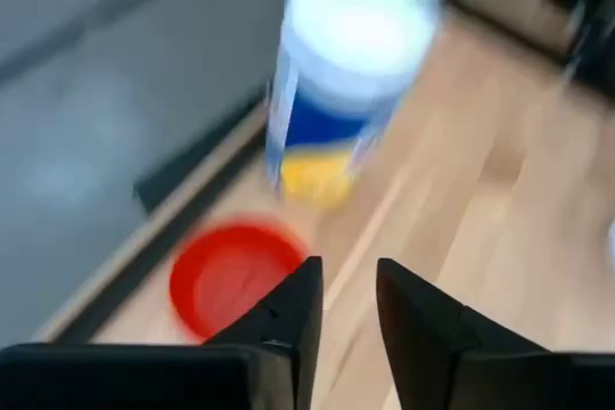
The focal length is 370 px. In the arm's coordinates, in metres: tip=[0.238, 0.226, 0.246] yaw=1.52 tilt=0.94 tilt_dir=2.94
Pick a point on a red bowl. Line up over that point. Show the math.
Red bowl: at (231, 279)
Spot straight below the gripper: (270, 386)
Error right in the image ≈ -0.043 m
Error up in the image ≈ 0.092 m
Image right, in the arm's axes = (cos(yaw), sin(yaw)) = (cos(1.52), sin(1.52)) = (0.051, 0.999)
Image up, in the arm's axes = (-sin(yaw), cos(yaw)) = (-0.999, 0.051)
Move = error right · image right + error up · image up = -0.043 · (0.051, 0.999) + 0.092 · (-0.999, 0.051) = (-0.094, -0.038) m
Goal = tip + move = (0.238, 0.226) + (-0.094, -0.038) = (0.144, 0.188) m
Distance to move = √((-0.094)² + (-0.038)²) = 0.101 m
Already lined up (within 0.02 m)? 0.101 ≥ 0.02, so no
